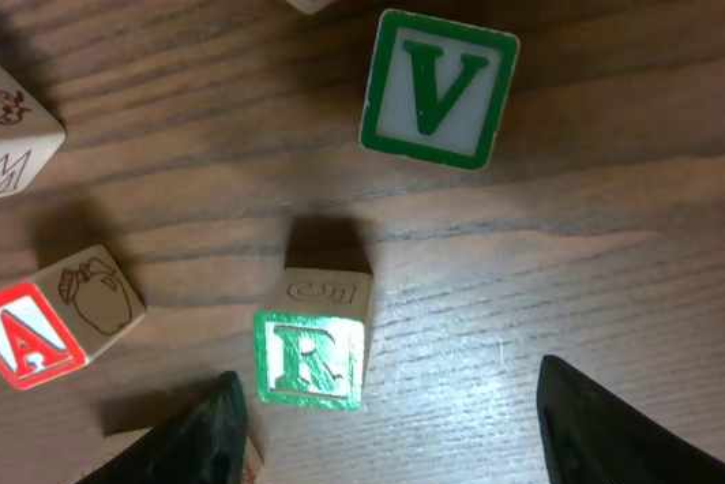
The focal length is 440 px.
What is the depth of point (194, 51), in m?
0.13
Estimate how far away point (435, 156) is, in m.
0.10
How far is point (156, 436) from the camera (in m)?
0.07
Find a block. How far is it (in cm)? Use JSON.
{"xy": [47, 325], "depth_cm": 12.4}
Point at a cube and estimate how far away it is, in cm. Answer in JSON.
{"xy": [316, 312], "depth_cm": 11.8}
